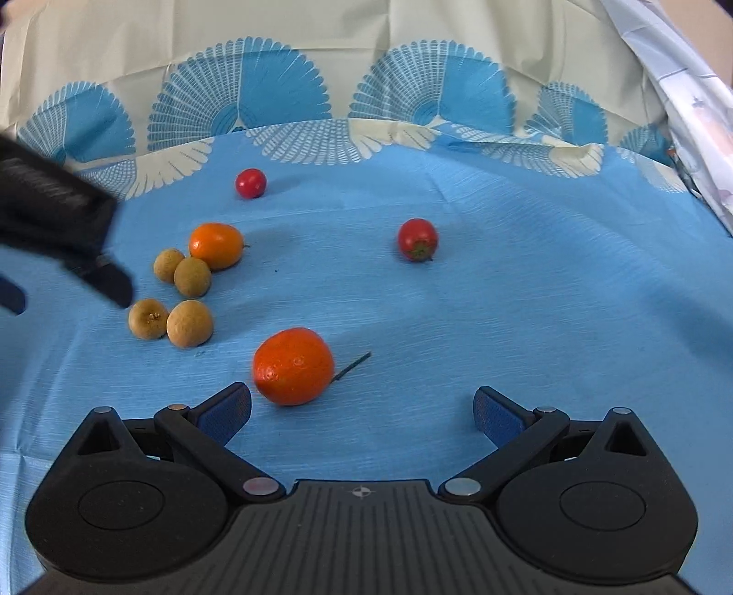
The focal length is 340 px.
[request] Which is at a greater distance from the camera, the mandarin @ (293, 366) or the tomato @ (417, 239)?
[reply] tomato
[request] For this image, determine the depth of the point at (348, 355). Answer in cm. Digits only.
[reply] 16.8
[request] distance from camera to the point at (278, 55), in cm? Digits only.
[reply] 35.5
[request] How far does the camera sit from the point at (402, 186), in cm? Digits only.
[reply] 30.4
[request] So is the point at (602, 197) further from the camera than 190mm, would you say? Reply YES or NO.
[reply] YES
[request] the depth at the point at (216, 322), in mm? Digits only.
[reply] 183
